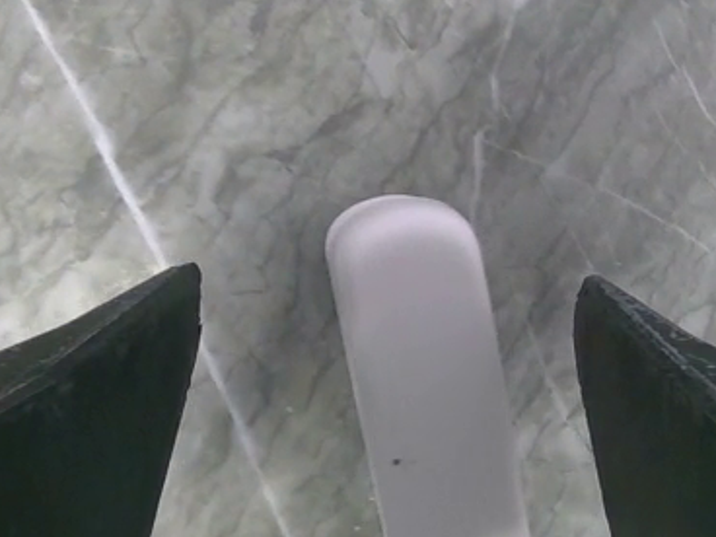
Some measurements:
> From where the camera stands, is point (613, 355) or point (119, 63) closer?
Point (613, 355)
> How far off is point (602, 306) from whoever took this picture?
5.0 inches
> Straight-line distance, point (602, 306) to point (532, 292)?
2.6 inches
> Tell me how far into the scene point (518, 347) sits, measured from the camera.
7.6 inches
